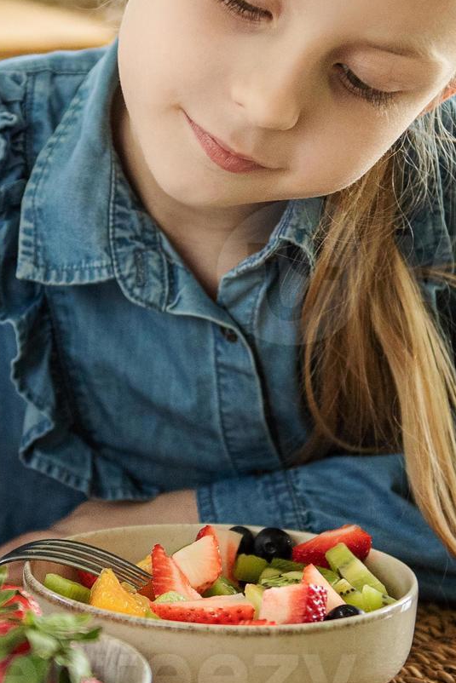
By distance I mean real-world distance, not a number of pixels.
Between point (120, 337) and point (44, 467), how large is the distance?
0.10 metres

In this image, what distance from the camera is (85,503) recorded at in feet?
3.76

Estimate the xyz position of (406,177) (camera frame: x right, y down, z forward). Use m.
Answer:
(0.12, -0.11, 1.12)

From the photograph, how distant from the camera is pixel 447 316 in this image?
3.70ft

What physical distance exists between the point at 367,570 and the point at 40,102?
45cm

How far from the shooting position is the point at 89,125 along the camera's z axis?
43.6 inches

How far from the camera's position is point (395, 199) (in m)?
1.12

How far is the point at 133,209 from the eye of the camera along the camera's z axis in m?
1.10

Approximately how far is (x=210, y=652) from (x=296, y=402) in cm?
38

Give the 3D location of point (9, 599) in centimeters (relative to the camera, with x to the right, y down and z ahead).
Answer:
(-10, 12, 75)

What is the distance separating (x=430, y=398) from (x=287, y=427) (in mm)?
143

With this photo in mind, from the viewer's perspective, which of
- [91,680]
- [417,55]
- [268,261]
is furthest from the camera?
[268,261]

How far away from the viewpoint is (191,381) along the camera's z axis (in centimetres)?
113

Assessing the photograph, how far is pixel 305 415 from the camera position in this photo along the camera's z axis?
116cm

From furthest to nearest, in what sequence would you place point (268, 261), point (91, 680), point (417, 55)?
point (268, 261)
point (417, 55)
point (91, 680)

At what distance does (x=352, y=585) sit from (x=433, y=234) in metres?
0.34

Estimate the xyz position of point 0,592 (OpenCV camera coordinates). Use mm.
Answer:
(-102, 113, 750)

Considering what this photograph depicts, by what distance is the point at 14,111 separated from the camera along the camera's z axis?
3.76 feet

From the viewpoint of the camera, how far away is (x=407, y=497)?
3.47ft

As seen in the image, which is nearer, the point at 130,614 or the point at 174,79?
the point at 130,614

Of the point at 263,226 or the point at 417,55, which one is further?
the point at 263,226

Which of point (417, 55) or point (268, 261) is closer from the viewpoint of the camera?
point (417, 55)

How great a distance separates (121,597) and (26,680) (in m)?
0.16
